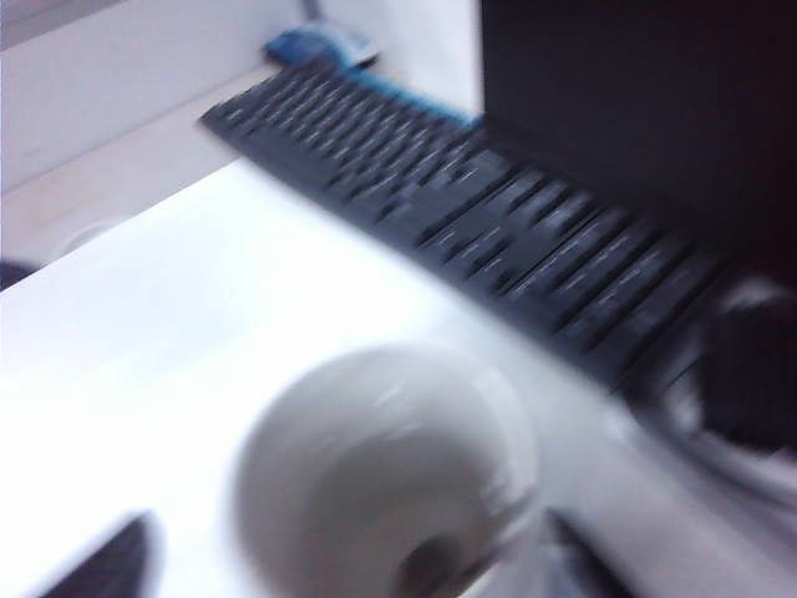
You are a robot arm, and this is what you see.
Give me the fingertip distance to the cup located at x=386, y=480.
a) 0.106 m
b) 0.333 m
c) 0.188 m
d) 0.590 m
a
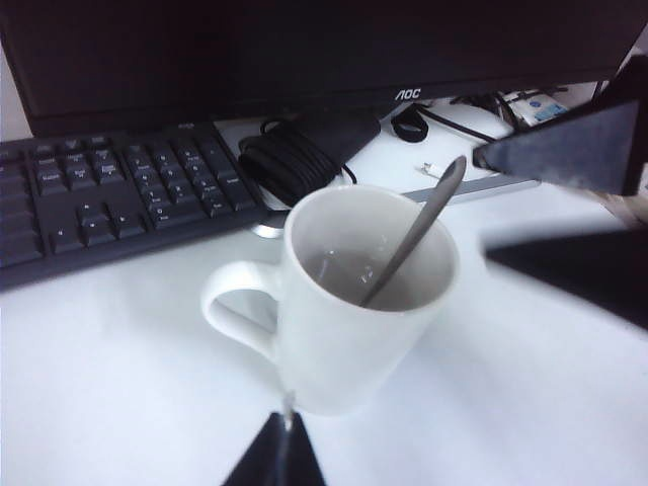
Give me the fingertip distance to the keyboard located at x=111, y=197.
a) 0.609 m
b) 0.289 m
b
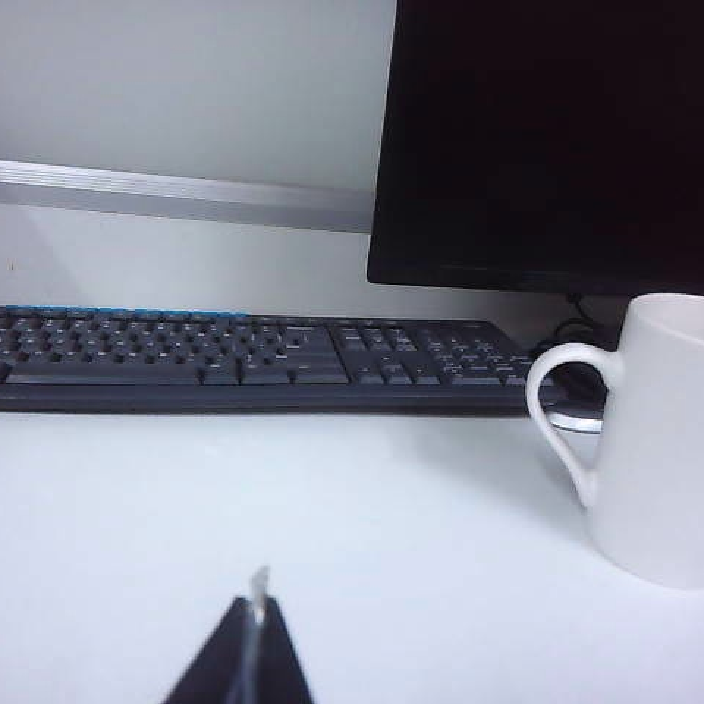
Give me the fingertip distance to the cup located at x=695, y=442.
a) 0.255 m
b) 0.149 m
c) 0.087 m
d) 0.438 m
a
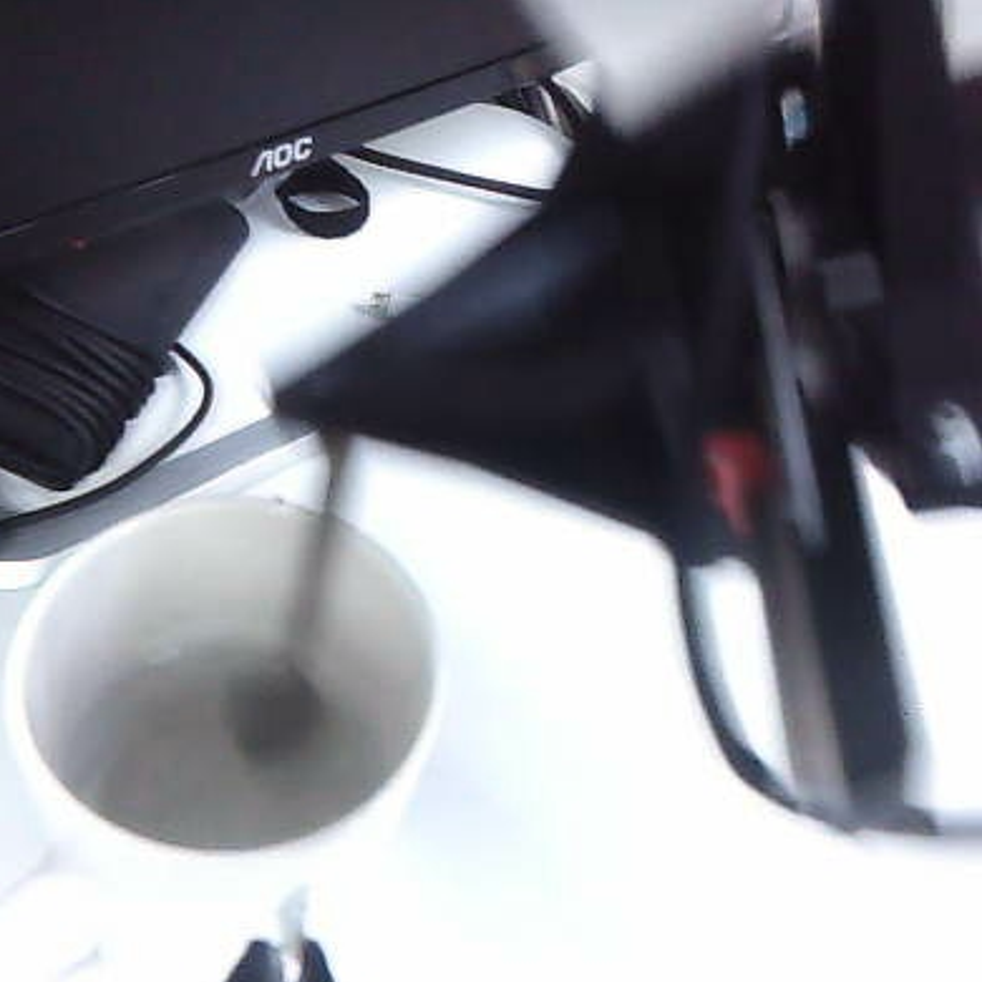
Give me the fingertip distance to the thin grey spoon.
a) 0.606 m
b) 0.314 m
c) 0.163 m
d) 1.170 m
c
